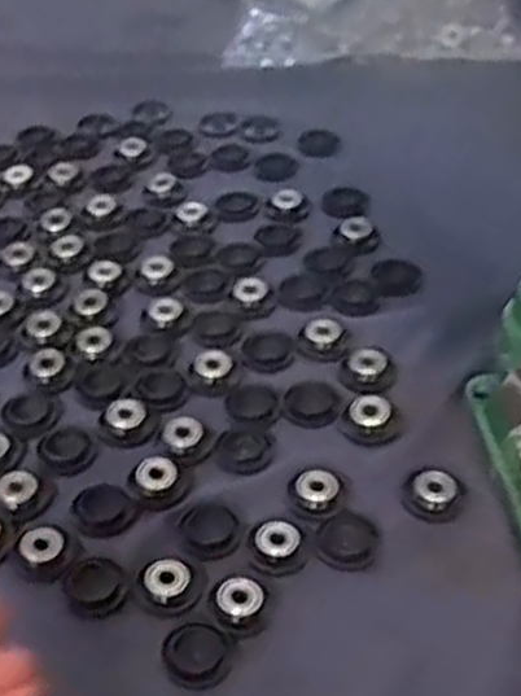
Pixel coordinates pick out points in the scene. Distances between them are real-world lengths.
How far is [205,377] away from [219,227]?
0.517 ft

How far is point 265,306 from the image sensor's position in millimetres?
627

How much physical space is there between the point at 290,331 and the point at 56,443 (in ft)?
0.546

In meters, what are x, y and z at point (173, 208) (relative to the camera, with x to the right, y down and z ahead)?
(-0.066, -0.102, 0.717)

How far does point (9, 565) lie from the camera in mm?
468

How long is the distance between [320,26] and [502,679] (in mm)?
609

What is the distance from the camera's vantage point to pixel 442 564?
48.3cm

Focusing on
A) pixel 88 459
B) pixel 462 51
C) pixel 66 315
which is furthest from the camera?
pixel 462 51

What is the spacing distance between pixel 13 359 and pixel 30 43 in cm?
44.9

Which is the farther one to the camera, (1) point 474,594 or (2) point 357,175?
(2) point 357,175

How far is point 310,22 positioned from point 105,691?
25.09 inches

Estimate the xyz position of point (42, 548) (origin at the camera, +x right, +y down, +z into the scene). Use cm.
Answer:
(-11.1, 10.3, 47.7)

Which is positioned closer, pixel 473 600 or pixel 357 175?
pixel 473 600

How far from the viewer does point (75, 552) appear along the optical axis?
0.480 metres

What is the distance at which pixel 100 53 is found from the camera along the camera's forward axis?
921 millimetres

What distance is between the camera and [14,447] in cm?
53.2

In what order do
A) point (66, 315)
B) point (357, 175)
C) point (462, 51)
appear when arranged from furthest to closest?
point (462, 51), point (357, 175), point (66, 315)

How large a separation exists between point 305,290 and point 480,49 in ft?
1.127

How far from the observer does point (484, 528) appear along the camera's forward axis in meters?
0.496

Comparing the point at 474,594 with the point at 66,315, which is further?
the point at 66,315

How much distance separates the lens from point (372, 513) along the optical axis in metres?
0.507

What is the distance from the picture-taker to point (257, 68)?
85.2 cm

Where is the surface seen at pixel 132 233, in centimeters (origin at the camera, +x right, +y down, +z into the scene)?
(-9.3, -8.1, 69.5)
